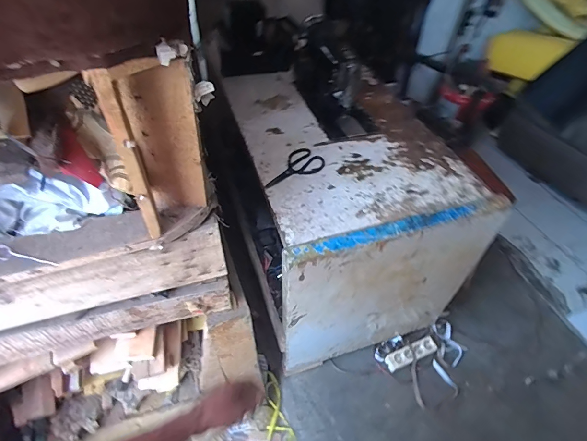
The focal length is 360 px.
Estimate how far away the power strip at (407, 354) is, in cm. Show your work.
Edges: (386, 365), (434, 342)
Actual span across the line of sight ≈ 20.3 cm
Apparent span = √((434 − 386)² + (365 − 342)²) = 53 px
Distance = focal length × actual span ÷ apparent span = 360 × 20.3 ÷ 53 = 137.9 cm
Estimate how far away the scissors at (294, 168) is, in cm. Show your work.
Edges: (265, 185), (324, 166)
Actual span across the line of sight ≈ 17.2 cm
Apparent span = √((324 − 265)² + (185 − 166)²) = 62 px
Distance = focal length × actual span ÷ apparent span = 360 × 17.2 ÷ 62 = 99.9 cm
